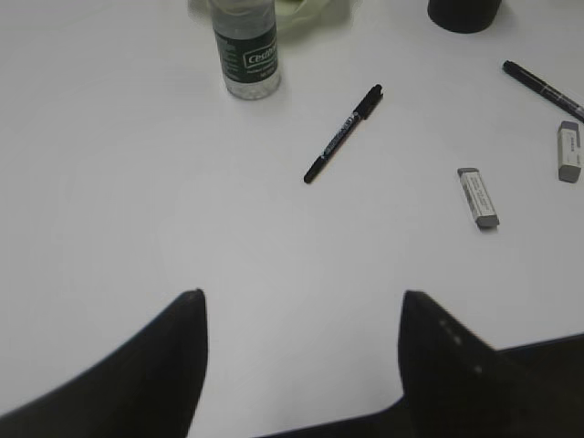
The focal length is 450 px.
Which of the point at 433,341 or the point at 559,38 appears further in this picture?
the point at 559,38

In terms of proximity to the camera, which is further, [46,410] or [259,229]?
[259,229]

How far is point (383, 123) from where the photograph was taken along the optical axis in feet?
1.488

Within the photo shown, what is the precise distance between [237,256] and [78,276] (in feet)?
0.425

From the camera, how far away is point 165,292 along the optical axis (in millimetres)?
362

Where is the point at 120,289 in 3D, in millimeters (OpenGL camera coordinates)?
(-138, -70, -364)

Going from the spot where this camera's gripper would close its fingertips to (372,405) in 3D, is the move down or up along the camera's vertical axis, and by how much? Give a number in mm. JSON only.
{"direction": "down", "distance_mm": 106}

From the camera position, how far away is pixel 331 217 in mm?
396

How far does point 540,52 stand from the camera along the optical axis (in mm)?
506

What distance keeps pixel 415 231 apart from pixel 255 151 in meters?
0.168

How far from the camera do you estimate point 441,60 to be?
1.642 ft

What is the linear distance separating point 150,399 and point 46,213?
378 millimetres

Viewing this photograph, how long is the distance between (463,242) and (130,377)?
1.148 ft

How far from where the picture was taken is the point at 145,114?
46.5cm

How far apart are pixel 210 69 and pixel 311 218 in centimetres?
22.0

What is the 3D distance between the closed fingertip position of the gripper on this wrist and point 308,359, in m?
0.227

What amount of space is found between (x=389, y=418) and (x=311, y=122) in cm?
27.5

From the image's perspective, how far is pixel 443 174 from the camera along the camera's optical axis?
42.0cm

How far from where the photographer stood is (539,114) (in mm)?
457

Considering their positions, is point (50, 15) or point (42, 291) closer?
point (42, 291)

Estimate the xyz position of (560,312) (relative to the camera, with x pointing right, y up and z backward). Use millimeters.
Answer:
(207, -85, -349)

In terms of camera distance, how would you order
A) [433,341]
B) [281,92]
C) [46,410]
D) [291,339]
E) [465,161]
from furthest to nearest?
1. [281,92]
2. [465,161]
3. [291,339]
4. [433,341]
5. [46,410]

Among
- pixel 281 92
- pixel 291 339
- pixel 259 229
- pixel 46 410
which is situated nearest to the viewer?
pixel 46 410

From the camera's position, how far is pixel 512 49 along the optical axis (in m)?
0.509

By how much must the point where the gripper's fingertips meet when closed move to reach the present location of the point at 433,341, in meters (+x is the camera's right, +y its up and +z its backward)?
(0.026, 0.007, 0.027)

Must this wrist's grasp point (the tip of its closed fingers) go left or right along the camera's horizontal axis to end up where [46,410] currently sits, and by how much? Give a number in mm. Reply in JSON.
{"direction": "left", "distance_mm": 39}

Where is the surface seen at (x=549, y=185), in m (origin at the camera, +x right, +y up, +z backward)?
(0.234, 0.015, -0.412)
